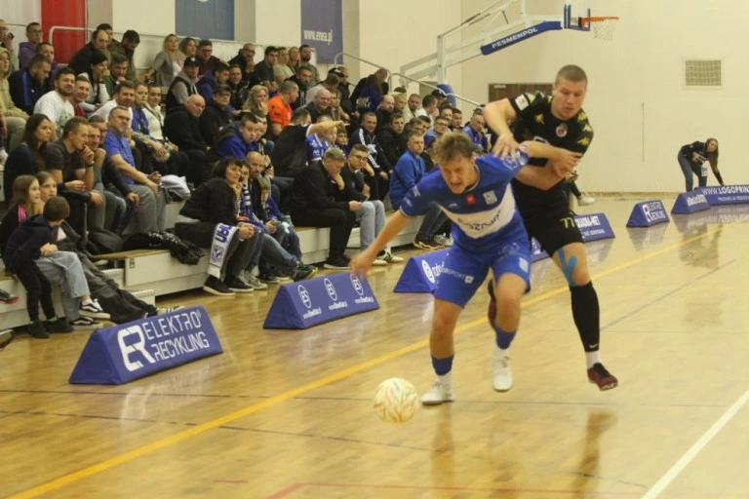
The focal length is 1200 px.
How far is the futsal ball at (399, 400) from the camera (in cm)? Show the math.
Endpoints: (373, 400), (419, 400)
Real size ≈ 27.1 cm
Size in pixels = 419 - 373 = 46 px
Distance = focal length × real size / size in pixels = 1200 × 27.1 / 46 = 707.0 cm
